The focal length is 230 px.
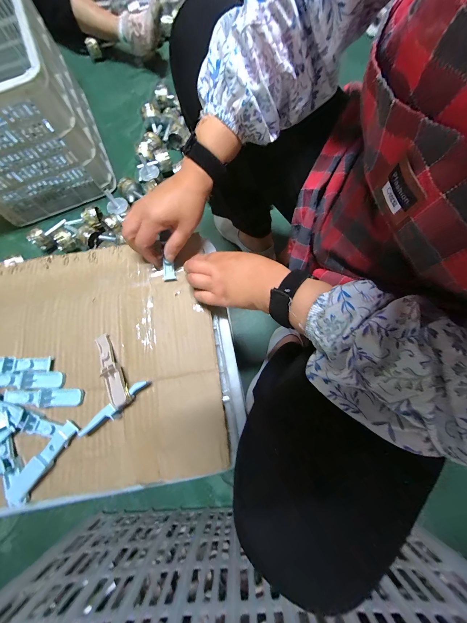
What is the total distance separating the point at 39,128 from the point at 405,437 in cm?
89.3

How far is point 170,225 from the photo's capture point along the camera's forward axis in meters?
0.295

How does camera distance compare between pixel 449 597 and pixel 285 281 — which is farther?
pixel 449 597

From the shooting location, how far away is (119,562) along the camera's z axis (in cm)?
34.5

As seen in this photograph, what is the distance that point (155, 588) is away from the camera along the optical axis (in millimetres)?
295

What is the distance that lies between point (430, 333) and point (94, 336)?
0.380 meters

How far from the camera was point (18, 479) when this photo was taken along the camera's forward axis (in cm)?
26.9

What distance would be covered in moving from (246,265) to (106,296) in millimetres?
218

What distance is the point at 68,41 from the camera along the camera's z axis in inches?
38.37

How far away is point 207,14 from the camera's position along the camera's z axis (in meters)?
0.303

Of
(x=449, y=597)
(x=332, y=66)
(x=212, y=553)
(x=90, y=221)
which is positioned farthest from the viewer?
(x=90, y=221)

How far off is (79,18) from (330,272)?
133.4cm

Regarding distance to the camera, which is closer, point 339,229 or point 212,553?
point 339,229

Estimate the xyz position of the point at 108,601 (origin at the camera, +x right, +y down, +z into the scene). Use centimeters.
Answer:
(-15.8, 36.5, 28.4)

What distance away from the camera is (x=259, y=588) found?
28.6 centimetres

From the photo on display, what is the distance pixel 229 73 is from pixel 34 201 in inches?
29.71

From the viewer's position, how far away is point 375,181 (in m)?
0.202

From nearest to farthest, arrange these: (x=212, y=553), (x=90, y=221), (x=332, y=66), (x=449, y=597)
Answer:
(x=332, y=66) → (x=449, y=597) → (x=212, y=553) → (x=90, y=221)

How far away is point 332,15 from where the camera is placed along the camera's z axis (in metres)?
0.215

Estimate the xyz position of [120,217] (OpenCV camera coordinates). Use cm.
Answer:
(-33.5, -27.9, 66.6)

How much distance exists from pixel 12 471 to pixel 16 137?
718mm

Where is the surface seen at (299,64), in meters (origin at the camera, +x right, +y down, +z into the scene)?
(0.074, -0.276, 0.252)

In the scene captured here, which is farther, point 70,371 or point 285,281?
point 70,371
